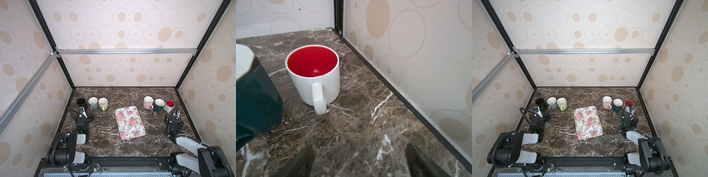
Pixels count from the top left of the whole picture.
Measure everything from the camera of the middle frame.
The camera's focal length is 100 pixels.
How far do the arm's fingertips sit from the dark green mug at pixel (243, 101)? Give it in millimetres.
122 mm in a straight line.
